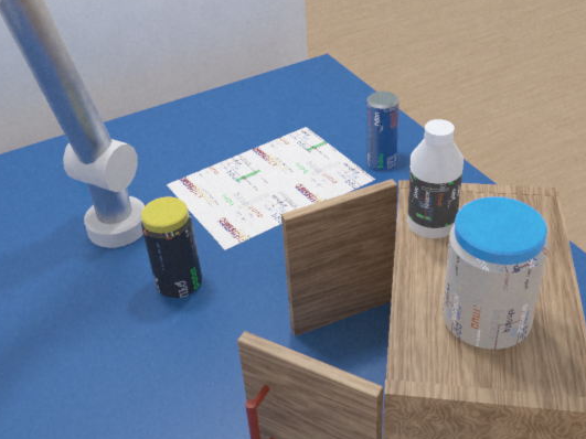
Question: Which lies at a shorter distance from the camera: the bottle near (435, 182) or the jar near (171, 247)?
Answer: The bottle

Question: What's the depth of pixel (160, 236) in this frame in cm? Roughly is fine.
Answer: 100 cm

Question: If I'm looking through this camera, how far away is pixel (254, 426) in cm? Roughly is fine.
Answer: 75 cm

